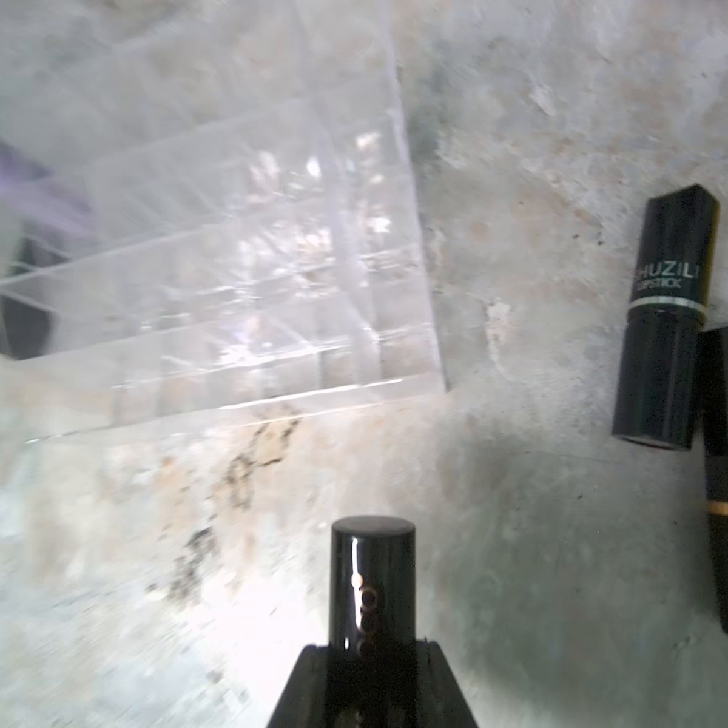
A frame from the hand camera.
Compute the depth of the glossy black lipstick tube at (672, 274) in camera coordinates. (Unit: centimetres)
About 11.1 centimetres
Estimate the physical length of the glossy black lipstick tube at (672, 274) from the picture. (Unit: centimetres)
About 6.6 centimetres
